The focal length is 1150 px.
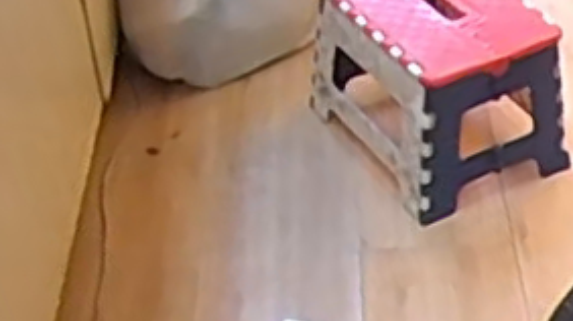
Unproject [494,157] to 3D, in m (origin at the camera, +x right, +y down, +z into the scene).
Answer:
(0.258, -0.004, 1.417)

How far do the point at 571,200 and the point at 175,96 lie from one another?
582 mm

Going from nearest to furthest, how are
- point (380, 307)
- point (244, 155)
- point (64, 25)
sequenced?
point (380, 307) → point (64, 25) → point (244, 155)

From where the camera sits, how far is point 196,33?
1614 mm

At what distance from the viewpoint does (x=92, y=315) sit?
1339mm

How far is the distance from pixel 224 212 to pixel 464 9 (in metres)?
0.400

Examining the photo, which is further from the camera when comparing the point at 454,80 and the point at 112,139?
the point at 112,139

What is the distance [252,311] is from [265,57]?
0.482 metres

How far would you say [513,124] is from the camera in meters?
1.403

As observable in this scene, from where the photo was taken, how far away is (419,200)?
141.1 centimetres

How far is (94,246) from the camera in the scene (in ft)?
4.551

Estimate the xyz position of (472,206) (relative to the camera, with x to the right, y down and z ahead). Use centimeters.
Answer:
(23.1, 5.7, 142.6)

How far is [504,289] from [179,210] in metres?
0.434

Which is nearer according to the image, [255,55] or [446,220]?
[446,220]

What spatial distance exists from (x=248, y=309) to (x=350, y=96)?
1.203ft

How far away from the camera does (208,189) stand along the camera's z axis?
1536 mm

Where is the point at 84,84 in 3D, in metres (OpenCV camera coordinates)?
(-0.257, -0.098, 1.512)

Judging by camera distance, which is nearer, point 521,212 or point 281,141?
point 521,212

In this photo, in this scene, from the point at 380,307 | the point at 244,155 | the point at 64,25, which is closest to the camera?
the point at 380,307

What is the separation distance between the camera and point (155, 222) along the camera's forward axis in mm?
1457

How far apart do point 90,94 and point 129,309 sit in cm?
31.5

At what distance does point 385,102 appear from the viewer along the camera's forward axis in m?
1.631

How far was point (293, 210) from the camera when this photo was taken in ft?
4.843
